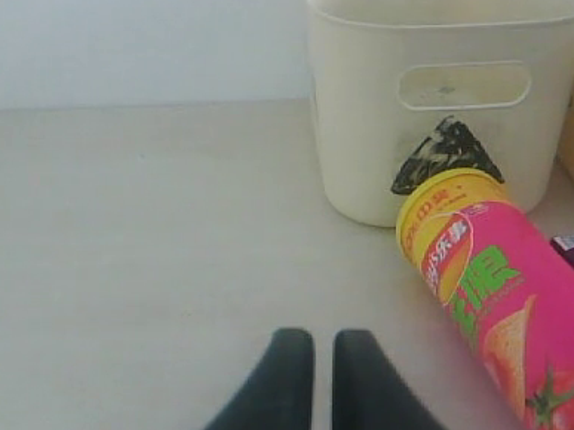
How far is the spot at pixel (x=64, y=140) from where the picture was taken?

Around 0.624 m.

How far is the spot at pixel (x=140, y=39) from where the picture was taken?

Around 0.644 m.

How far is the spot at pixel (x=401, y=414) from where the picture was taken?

Around 0.085 m.

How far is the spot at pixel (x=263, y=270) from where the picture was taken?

Around 0.458 m.

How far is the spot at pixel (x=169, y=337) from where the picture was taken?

Around 0.410 m.

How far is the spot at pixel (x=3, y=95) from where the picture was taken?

Around 0.664 m.

